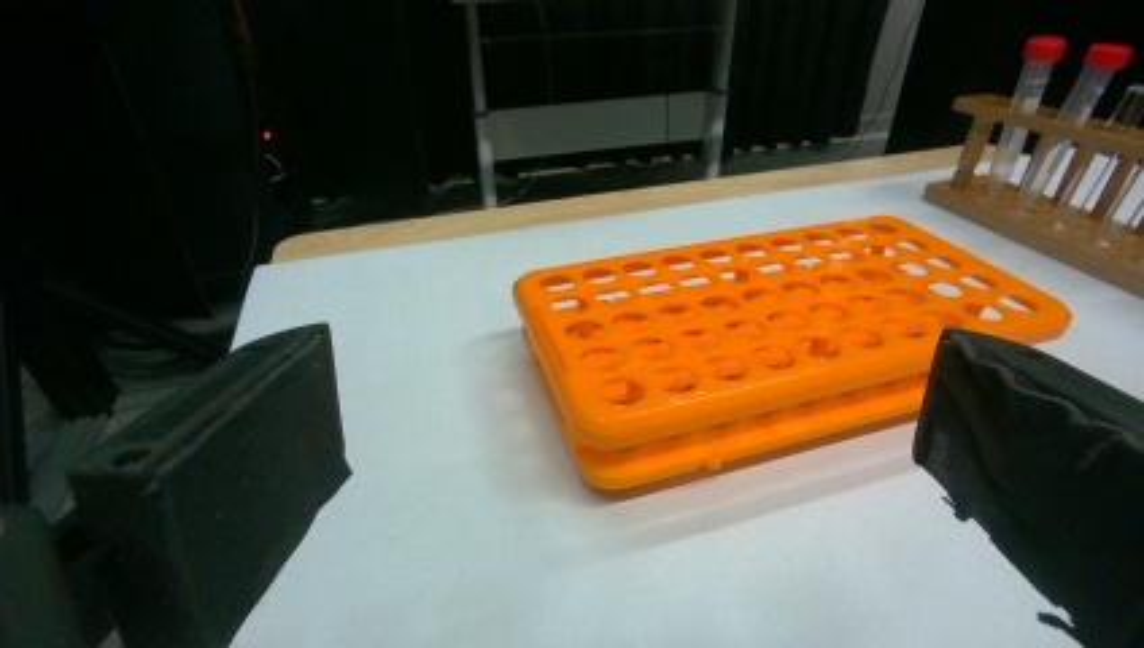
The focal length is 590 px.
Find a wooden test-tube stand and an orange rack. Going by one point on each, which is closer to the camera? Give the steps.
Wooden test-tube stand: at (1110, 263), depth ≈ 38.2 cm
Orange rack: at (729, 349), depth ≈ 25.0 cm
Depths: 25.0 < 38.2
Answer: orange rack
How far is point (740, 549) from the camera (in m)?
0.224
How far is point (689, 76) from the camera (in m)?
2.035
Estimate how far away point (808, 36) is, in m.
2.299
